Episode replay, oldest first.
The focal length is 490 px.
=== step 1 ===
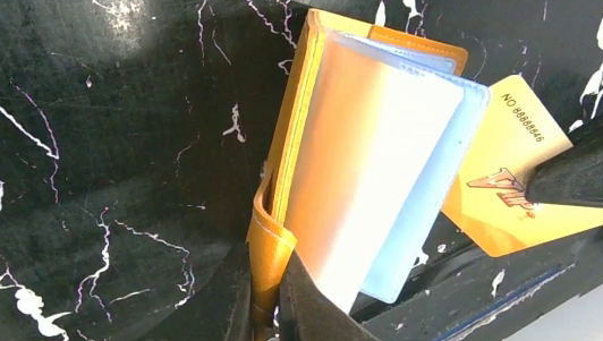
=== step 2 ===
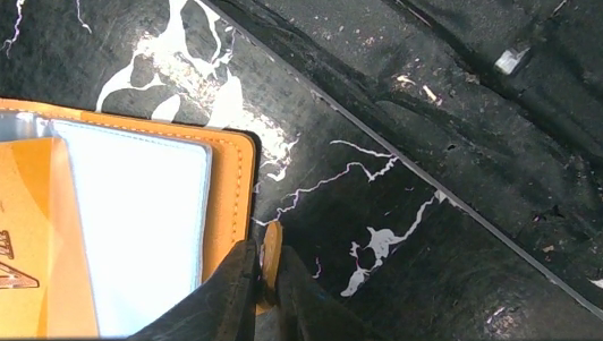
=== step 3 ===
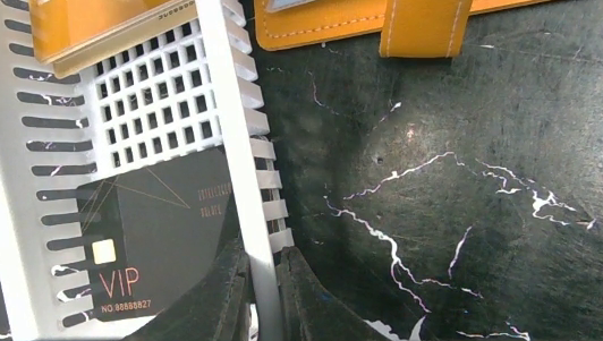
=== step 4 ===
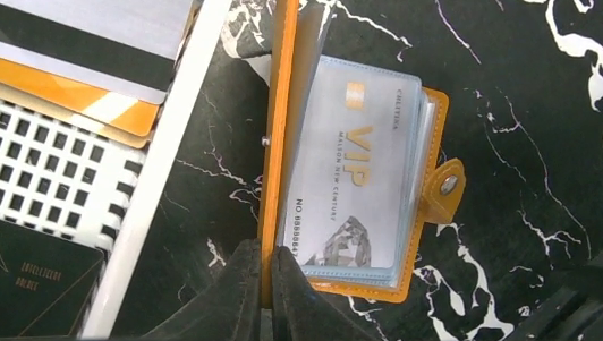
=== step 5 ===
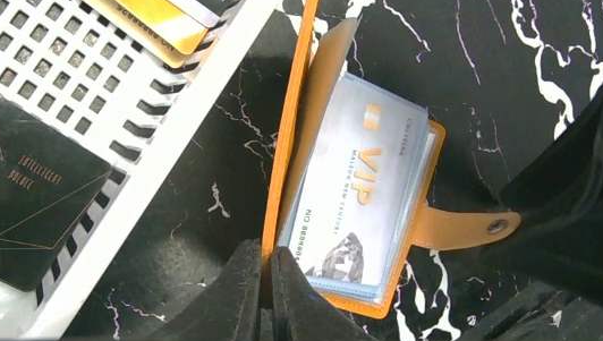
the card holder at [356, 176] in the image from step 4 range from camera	22 cm
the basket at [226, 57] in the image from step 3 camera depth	14 cm
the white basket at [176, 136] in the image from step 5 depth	16 cm
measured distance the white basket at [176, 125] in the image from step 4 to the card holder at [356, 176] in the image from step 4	9 cm
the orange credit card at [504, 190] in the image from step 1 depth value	19 cm
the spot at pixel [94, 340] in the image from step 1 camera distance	20 cm
